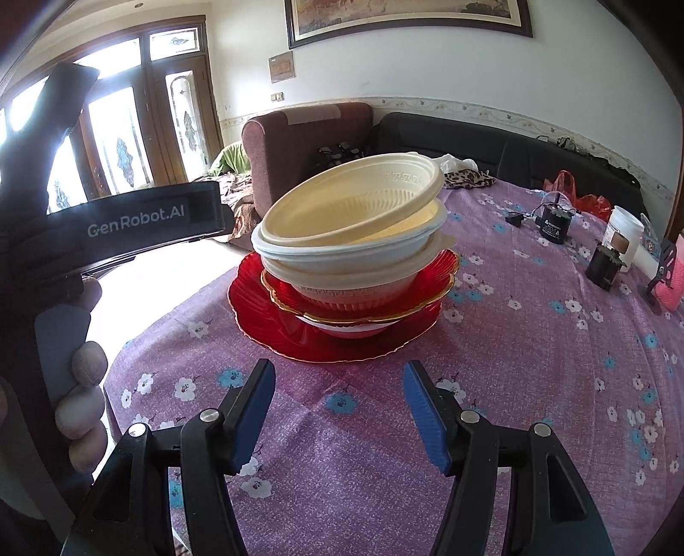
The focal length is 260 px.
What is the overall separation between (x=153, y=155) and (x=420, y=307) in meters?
3.21

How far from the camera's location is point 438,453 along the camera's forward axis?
66mm

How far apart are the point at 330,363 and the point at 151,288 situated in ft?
6.56

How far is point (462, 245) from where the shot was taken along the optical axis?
348 millimetres

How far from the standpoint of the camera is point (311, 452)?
162mm

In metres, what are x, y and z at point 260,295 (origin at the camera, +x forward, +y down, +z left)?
(0.256, 0.000, 0.077)

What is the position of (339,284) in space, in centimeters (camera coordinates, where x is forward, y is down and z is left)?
(15.3, -0.6, -0.1)

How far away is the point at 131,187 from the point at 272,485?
3165 mm

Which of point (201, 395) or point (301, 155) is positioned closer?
point (201, 395)

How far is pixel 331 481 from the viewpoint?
0.472 ft

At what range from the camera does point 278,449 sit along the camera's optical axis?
0.16 meters

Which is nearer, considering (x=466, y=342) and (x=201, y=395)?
(x=201, y=395)

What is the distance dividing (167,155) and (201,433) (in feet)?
10.74

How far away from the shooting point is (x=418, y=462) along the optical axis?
0.15 meters

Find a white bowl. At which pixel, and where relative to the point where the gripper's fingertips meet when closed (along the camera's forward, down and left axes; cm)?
[354, 291], offset (2.8, -3.9, -0.9)

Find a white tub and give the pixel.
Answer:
[624, 231]

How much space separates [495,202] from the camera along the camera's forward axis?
18.77 inches

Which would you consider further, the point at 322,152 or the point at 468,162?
the point at 322,152

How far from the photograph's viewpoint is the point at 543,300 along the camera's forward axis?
256 mm

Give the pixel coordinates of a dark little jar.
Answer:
(603,265)
